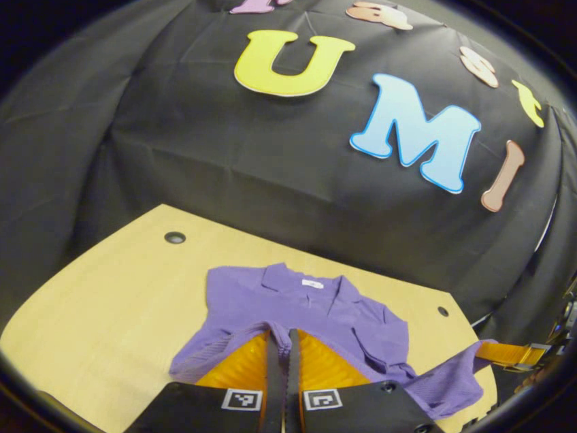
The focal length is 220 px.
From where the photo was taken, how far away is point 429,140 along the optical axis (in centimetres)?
48.2

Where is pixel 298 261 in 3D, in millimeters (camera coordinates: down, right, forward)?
(146, 29, 616)

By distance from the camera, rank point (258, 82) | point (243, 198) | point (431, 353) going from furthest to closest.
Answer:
1. point (243, 198)
2. point (258, 82)
3. point (431, 353)

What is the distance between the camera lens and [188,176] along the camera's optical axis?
0.638 meters

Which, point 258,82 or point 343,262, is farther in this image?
point 343,262

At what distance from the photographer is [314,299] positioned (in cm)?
45.7

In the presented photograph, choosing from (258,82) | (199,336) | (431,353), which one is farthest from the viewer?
(258,82)

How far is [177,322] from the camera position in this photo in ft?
0.993

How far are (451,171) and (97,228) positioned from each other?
1.502 metres

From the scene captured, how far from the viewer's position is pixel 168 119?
0.562m

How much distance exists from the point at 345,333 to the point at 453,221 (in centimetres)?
53.3

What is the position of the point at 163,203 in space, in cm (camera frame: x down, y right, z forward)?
(-6.0, -45.1, 69.6)

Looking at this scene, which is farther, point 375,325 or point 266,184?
point 266,184

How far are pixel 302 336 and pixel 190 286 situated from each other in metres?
0.355

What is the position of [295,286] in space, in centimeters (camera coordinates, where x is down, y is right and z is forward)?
(18.5, 1.7, 48.0)

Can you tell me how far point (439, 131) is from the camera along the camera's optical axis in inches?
18.18

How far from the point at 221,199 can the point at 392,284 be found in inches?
25.13

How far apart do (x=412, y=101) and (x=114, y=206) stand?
118.7 centimetres

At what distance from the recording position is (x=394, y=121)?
0.482 m

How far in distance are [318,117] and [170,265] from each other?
21.71 inches

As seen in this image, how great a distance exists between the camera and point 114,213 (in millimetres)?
760

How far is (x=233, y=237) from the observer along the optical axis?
63.5 centimetres

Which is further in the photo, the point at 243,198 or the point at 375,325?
the point at 243,198
